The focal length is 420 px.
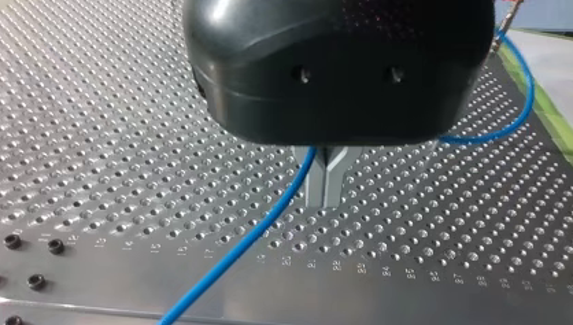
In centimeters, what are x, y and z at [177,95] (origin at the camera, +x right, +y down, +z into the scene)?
(-12.4, -7.6, 47.8)

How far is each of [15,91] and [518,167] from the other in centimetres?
54.6

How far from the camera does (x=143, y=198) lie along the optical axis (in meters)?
0.351

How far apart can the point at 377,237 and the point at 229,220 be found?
0.127 meters

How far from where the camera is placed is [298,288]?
0.305 meters

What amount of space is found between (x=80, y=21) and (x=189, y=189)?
0.361 metres

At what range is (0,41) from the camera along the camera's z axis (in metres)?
0.510

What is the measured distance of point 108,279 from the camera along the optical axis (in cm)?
29.0

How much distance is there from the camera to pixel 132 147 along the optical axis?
0.398 metres

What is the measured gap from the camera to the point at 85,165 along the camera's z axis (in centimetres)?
37.2

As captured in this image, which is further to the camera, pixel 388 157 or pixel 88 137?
pixel 388 157

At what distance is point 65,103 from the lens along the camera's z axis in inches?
17.11

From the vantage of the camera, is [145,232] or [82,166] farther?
[82,166]

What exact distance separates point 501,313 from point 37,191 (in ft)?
1.236

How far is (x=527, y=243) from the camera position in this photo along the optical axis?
1.234ft

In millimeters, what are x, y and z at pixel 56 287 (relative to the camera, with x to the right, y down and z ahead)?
(-154, 84, 279)

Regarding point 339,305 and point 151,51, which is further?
point 151,51

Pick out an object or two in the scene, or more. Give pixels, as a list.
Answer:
- blue cable [237, 253]
- post [510, 15]
